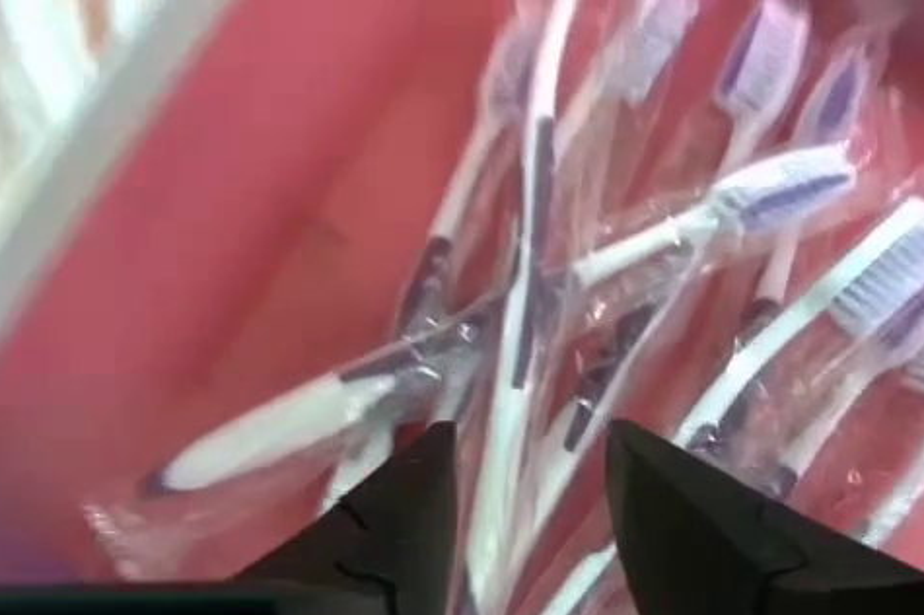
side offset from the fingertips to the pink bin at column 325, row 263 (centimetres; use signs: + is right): -5.3
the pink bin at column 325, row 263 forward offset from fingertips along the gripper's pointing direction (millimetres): 70
